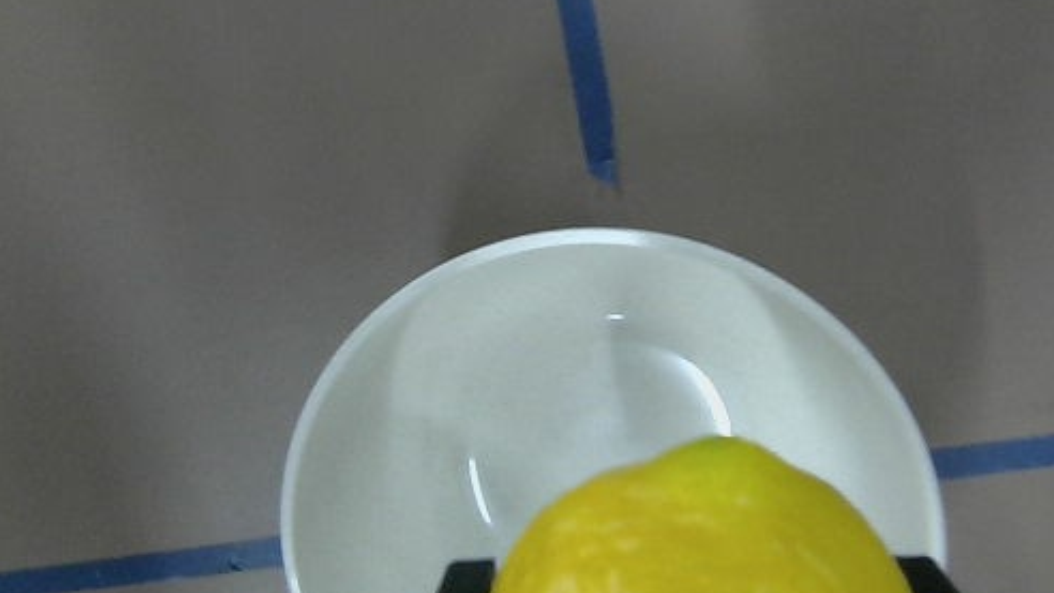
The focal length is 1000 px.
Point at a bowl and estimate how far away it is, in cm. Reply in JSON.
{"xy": [551, 356], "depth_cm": 28.8}
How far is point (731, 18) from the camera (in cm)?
27.0
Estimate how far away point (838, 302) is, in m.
0.283
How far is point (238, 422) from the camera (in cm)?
30.8
